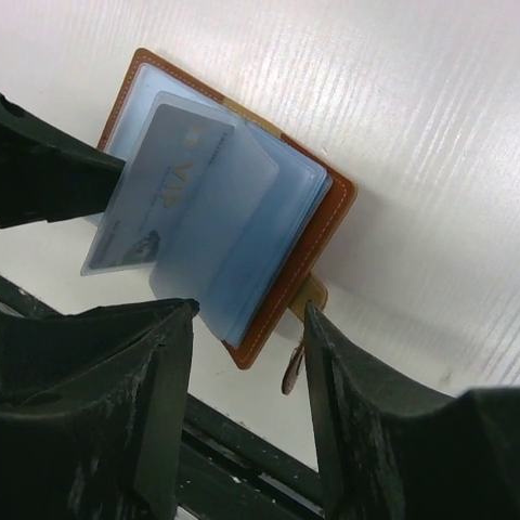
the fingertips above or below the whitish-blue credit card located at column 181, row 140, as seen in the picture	below
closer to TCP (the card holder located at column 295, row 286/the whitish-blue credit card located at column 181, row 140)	the card holder
